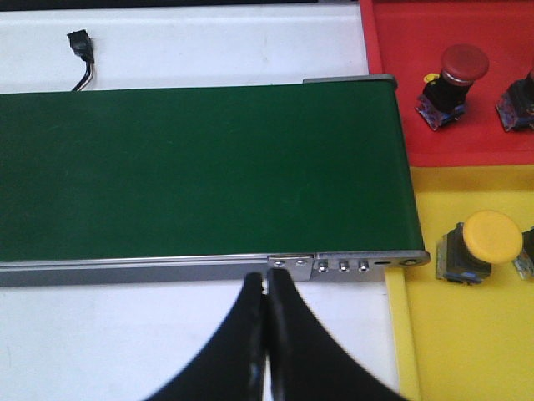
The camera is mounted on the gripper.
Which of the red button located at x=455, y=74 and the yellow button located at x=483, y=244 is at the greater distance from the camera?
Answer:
the red button
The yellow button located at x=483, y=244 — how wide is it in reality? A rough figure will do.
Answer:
37 mm
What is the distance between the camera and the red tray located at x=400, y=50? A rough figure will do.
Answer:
449 mm
